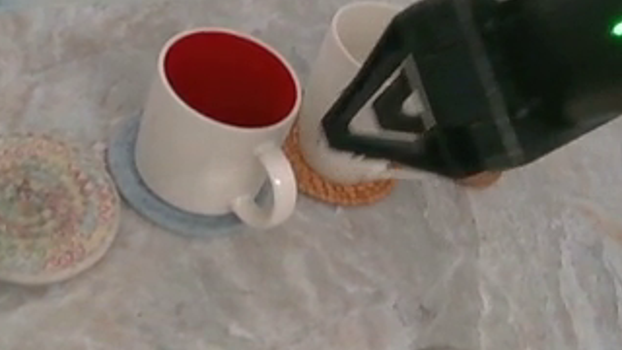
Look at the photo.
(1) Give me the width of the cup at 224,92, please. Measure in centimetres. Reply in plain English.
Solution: Somewhere near 8.3 cm.
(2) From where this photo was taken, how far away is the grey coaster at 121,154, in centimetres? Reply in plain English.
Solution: Roughly 48.1 cm.
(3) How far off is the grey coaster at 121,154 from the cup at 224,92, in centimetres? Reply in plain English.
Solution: Just about 7.6 cm.
